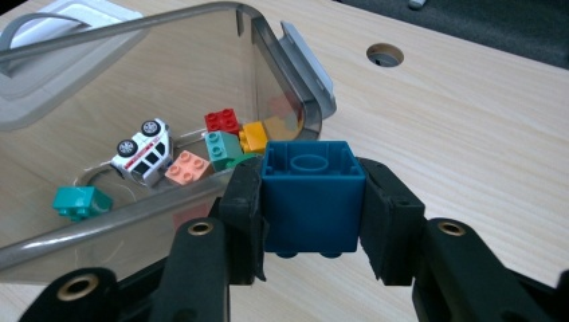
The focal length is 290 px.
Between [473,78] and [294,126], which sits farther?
[473,78]

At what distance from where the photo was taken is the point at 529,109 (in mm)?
343

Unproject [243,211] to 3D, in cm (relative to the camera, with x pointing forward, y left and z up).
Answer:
(7.1, 1.0, -1.2)

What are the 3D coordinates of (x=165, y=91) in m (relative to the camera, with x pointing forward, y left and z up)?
(0.283, 0.115, 0.067)

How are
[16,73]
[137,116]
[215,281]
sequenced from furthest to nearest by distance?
1. [137,116]
2. [16,73]
3. [215,281]

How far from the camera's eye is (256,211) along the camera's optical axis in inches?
3.01

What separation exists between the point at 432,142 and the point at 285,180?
11.17 inches

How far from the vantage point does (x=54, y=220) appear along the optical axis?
27.7cm

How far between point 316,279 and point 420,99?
24.6cm

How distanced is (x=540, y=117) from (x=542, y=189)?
0.10 m

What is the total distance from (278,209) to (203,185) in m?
0.07

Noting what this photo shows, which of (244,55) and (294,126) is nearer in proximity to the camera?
(294,126)

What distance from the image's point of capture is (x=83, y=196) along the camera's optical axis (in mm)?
252

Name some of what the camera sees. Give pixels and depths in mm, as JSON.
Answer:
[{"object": "toy car", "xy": [142, 152], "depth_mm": 264}, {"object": "blue block", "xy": [312, 195], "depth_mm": 88}]

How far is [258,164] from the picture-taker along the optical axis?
0.10 metres

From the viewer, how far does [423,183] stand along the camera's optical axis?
292 mm

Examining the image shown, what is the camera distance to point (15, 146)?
0.24 metres

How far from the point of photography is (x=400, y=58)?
402 mm
